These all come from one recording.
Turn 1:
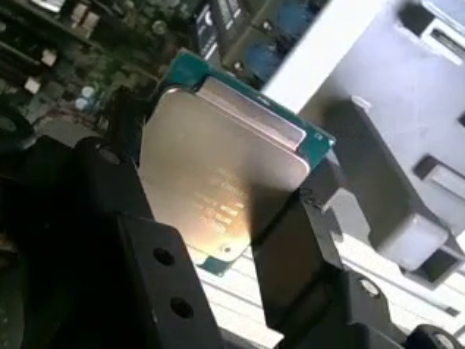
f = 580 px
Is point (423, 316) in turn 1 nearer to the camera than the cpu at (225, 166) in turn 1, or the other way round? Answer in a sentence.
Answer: Looking at the cpu at (225, 166) in turn 1 and point (423, 316) in turn 1, what sits nearer the lens is the cpu at (225, 166) in turn 1.
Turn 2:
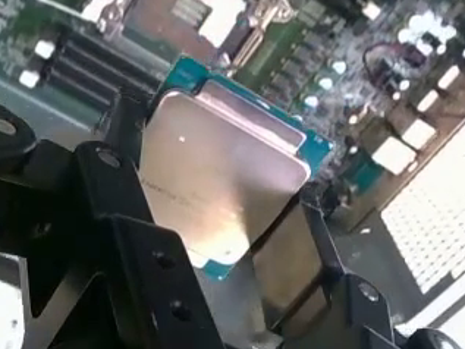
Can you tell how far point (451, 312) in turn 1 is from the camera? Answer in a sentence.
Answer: The depth of point (451, 312) in turn 1 is 21.1 in.
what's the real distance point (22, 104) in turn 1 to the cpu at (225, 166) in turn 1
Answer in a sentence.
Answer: The Euclidean distance from point (22, 104) in turn 1 to the cpu at (225, 166) in turn 1 measures 10.2 in.
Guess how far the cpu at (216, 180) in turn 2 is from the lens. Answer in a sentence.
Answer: From the lens, the cpu at (216, 180) in turn 2 is about 5.3 in away.
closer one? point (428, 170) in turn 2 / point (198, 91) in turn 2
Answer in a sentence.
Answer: When point (428, 170) in turn 2 and point (198, 91) in turn 2 are compared by distance to the camera, the closer is point (198, 91) in turn 2.
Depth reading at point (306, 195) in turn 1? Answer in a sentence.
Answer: The z-distance from the camera to point (306, 195) in turn 1 is 5.8 in.
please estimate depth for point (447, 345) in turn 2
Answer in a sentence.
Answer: The distance between the lens and point (447, 345) in turn 2 is 4.5 in.
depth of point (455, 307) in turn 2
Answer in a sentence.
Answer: Point (455, 307) in turn 2 lies at roughly 11.2 in from the camera.
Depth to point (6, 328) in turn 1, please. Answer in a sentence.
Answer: Measured from the camera, point (6, 328) in turn 1 is 14.2 in away.
